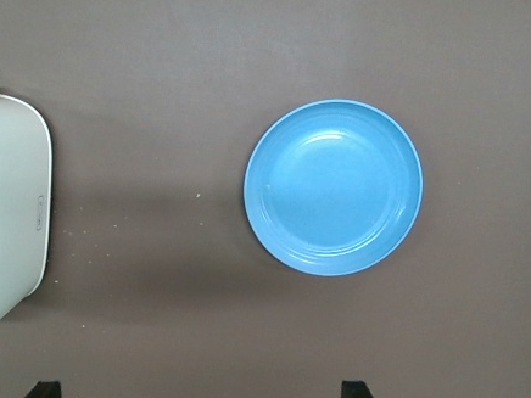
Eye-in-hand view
[request] Gripper should back off from the blue plate @ column 333, row 175. Down or up in the image?
[reply] down
[request] Should the robot move its gripper left or right to line up with the blue plate @ column 333, row 175?
[reply] right
